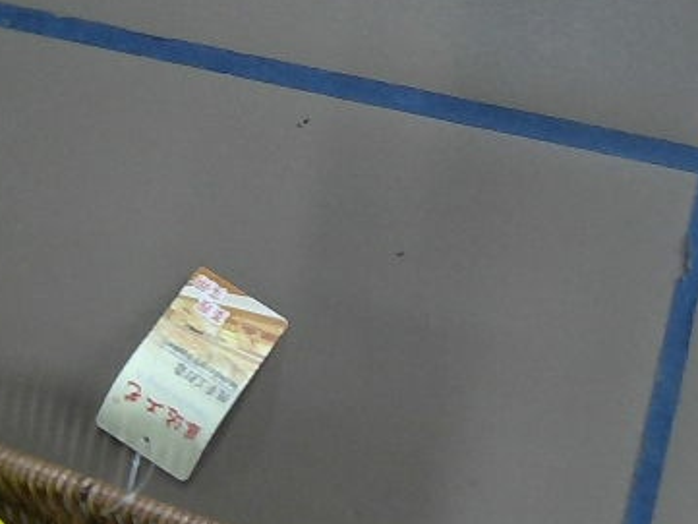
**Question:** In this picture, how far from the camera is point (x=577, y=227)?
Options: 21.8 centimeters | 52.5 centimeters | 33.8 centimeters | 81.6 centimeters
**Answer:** 33.8 centimeters

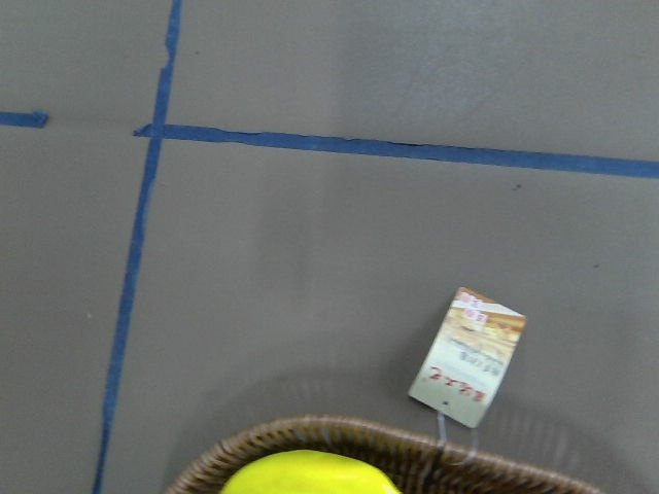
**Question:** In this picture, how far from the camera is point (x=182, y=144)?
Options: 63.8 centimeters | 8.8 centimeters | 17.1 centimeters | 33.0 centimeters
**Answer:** 33.0 centimeters

